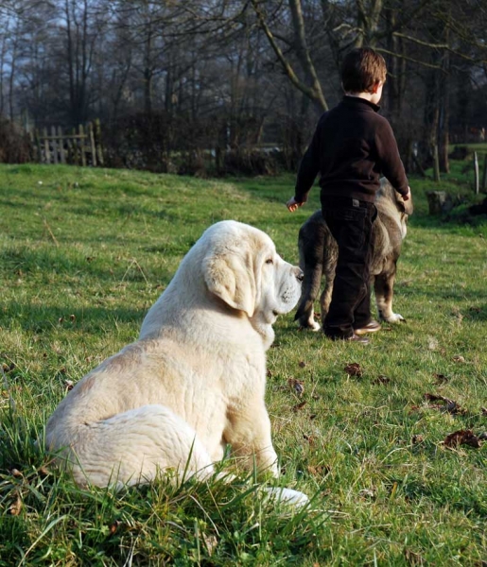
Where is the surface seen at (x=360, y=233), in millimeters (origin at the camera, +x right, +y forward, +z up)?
(1173, 6488, 497)

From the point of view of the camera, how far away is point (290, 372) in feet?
18.2

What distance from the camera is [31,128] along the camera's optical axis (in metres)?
30.6

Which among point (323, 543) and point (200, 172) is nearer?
point (323, 543)

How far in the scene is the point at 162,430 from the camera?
2.71 m

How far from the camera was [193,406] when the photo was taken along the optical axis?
3.00 meters

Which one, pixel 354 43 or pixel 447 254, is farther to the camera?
pixel 354 43

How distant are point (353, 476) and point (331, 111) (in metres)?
4.11

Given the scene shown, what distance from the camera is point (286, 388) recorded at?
5.10 m

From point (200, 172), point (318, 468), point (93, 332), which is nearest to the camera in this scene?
point (318, 468)

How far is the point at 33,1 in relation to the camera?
37094 millimetres

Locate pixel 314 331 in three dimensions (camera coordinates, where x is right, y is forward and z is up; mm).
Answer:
(777, 7109, -523)

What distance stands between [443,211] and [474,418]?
15.9 metres

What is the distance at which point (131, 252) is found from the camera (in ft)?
36.3

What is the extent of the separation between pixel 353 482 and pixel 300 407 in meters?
1.27

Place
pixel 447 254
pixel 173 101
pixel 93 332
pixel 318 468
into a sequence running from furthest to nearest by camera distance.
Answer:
pixel 173 101, pixel 447 254, pixel 93 332, pixel 318 468

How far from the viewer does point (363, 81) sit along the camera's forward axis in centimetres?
631

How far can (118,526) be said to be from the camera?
2.52m

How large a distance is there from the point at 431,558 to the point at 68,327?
4.57 meters

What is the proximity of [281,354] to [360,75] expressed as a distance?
280 cm

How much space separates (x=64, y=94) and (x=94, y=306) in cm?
5291

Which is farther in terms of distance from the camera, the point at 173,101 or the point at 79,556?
the point at 173,101

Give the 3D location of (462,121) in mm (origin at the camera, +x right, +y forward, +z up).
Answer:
(19039, 56281, 14074)
